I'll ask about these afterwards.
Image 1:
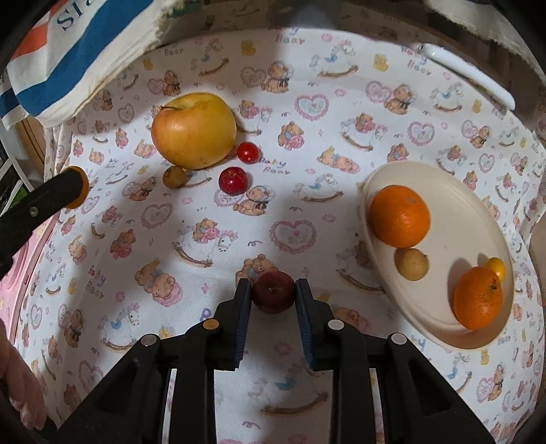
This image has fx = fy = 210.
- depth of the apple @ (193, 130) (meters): 0.165
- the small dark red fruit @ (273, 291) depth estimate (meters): 0.115
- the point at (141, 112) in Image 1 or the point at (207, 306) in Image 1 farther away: point at (141, 112) in Image 1
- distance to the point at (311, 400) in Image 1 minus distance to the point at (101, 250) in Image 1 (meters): -0.063
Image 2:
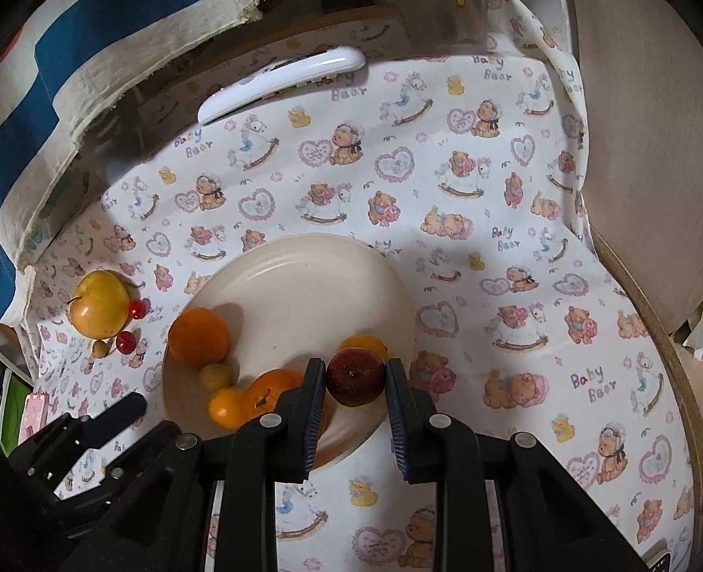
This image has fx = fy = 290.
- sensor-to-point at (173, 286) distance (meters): 0.290
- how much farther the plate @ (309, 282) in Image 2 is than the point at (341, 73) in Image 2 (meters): 0.066
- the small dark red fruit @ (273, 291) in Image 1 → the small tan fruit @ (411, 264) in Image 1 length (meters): 0.098
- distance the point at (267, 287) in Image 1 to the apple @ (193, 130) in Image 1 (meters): 0.148
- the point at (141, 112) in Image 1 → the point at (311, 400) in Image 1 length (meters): 0.366
